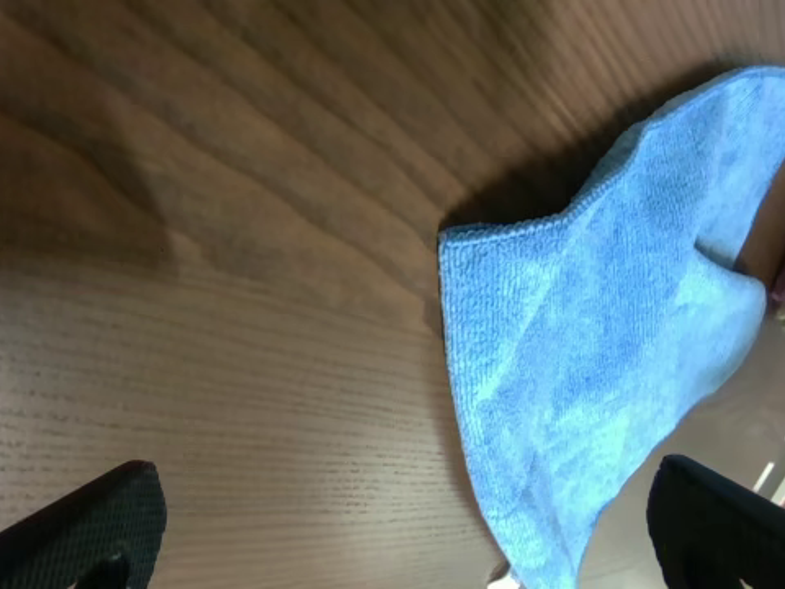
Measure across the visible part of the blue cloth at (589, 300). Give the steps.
Real size: about 22.2 cm
Opposite edges: (467, 465), (763, 67)
Size in pixels = sqrt((763 - 467)^2 + (465 - 67)^2) = 496 px
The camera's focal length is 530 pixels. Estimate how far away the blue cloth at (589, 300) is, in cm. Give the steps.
Distance from the camera = focal length * real size / size in pixels = 530 * 22.2 / 496 = 23.7 cm
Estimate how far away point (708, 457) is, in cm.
54.1
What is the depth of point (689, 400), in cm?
37.5
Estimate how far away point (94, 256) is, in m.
0.115
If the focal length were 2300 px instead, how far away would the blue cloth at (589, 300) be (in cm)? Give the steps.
Distance from the camera = focal length * real size / size in pixels = 2300 * 22.2 / 496 = 102.9 cm
